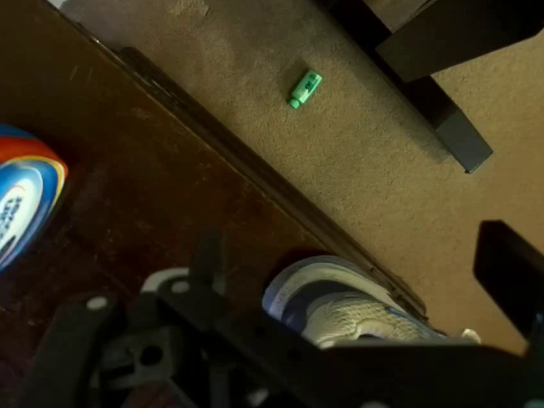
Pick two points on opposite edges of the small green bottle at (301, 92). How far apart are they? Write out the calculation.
Actual size ≈ 10.3 cm
Edge pixels: (290, 106), (318, 73)
Size in the image = √((318 − 290)² + (106 − 73)²) = 43 px
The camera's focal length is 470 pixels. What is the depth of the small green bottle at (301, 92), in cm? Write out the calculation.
Depth = focal length × actual size ÷ size in the image = 470 × 10.3 ÷ 43 = 112.6 cm
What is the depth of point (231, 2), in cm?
111.3
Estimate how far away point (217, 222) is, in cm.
38.1
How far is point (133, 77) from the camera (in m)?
0.368
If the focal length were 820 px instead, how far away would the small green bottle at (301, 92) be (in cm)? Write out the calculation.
Depth = focal length × actual size ÷ size in the image = 820 × 10.3 ÷ 43 = 196.4 cm
